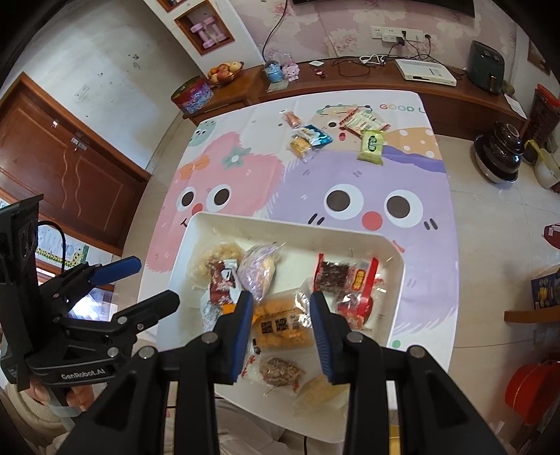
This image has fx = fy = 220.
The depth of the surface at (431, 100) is 74 centimeters.
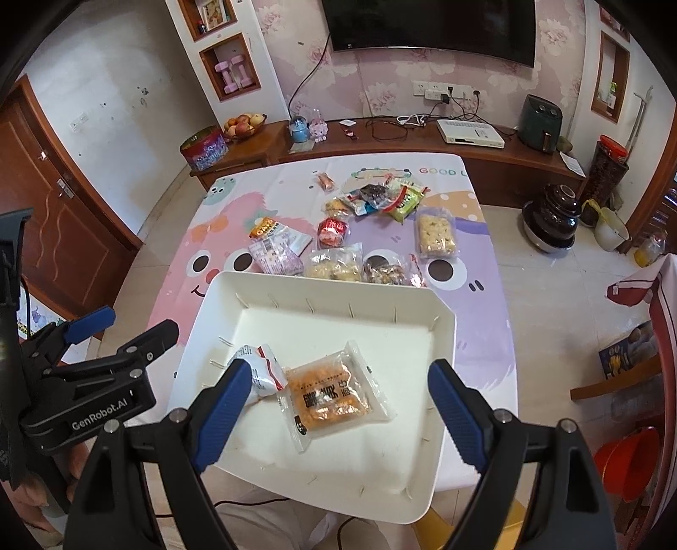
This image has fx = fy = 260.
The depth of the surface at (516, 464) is 5 centimeters.
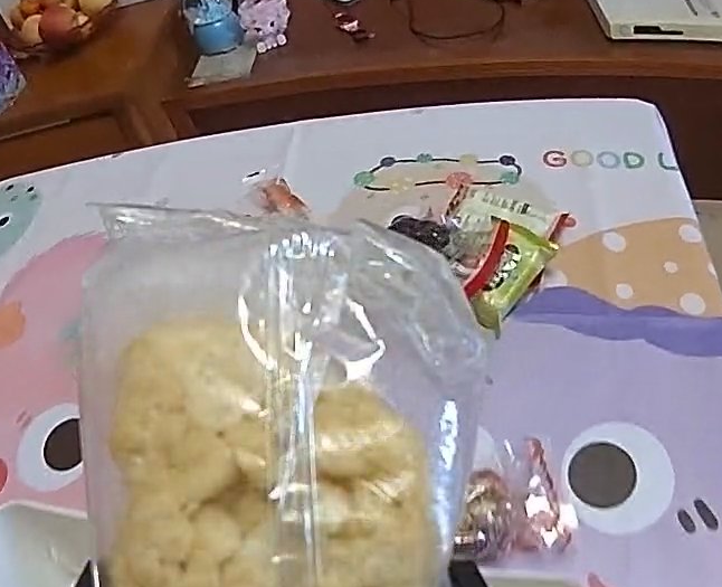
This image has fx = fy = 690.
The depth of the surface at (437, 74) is 117 centimeters.
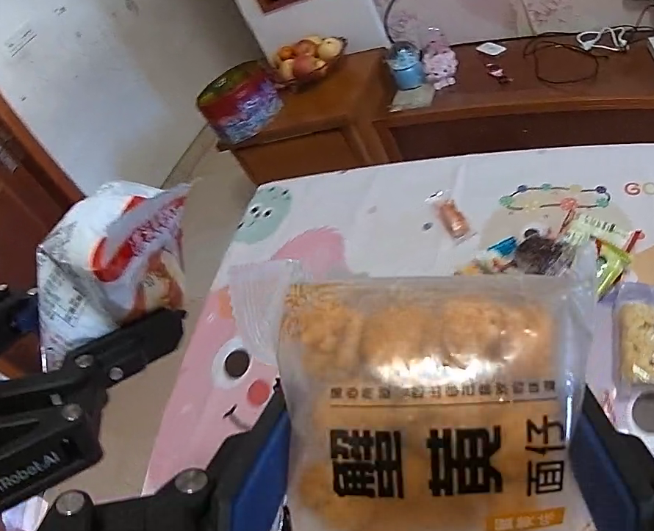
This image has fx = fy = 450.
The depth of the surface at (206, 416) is 51 centimeters.
